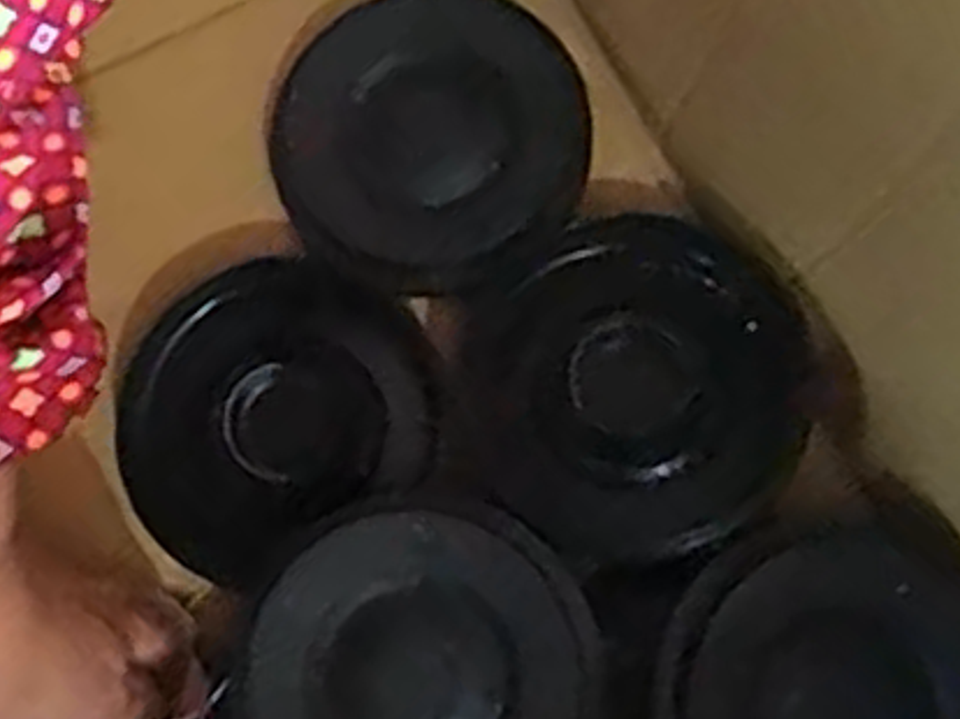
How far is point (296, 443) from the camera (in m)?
0.50
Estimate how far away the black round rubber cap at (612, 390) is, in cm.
48.9
